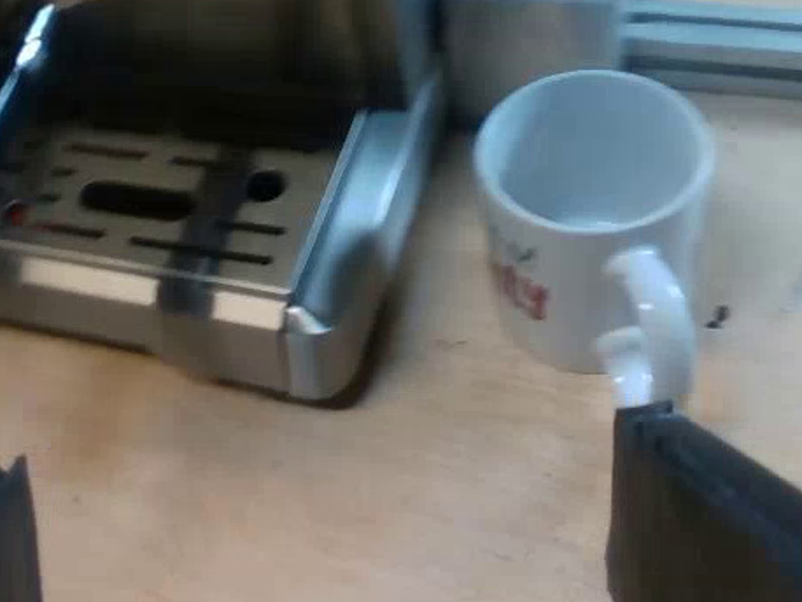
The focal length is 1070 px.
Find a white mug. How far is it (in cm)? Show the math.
Location: (592, 158)
Opposite edges: (573, 370), (603, 70)
Span in pixels = √((603 - 573)² + (370 - 70)²) = 301 px
Real span ≈ 12.0 cm
Depth = focal length · real span / span in pixels = 1070 · 12.0 / 301 = 42.7 cm
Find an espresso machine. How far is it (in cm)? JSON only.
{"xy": [198, 205], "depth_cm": 46.3}
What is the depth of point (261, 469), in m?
0.444
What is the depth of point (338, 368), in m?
0.434
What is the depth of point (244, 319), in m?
0.426
